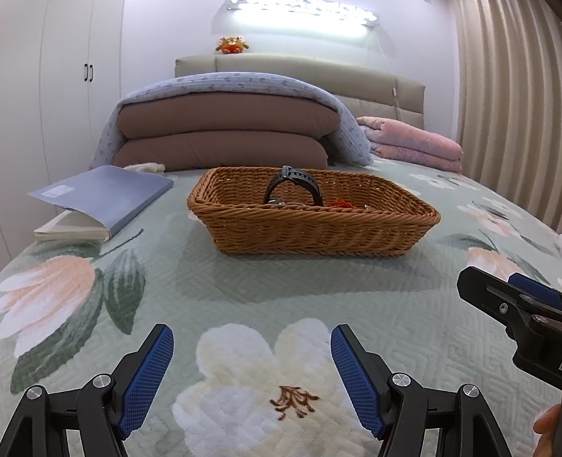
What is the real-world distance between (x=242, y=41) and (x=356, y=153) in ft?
4.636

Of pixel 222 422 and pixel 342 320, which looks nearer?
pixel 222 422

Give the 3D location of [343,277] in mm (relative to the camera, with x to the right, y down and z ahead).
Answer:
(62, 47, 248)

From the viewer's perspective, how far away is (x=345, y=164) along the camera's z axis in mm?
872

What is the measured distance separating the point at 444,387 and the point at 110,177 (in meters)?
0.575

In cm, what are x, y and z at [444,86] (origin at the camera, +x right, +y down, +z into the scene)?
(149.1, -132.1, 173.2)

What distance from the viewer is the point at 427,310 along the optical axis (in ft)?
0.685

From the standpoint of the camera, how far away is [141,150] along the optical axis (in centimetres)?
61.0

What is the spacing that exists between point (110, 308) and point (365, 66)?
2206 millimetres

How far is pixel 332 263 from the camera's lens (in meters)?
0.270

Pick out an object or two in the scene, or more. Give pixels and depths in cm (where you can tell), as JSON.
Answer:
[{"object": "pink blanket", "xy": [415, 143], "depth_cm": 122.6}, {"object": "blue-covered book", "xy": [104, 198], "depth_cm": 34.2}, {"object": "brown wicker basket", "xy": [314, 227], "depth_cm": 25.6}, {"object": "black watch", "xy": [293, 185]}, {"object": "blue blanket", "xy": [226, 131], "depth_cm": 65.9}]

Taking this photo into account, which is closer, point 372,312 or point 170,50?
point 372,312

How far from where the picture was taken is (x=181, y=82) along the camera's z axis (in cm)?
58.2

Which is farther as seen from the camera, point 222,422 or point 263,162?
point 263,162

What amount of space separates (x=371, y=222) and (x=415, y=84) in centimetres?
208.3

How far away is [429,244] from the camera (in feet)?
1.114

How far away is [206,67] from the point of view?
4.764 feet

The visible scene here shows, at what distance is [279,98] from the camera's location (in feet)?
2.172
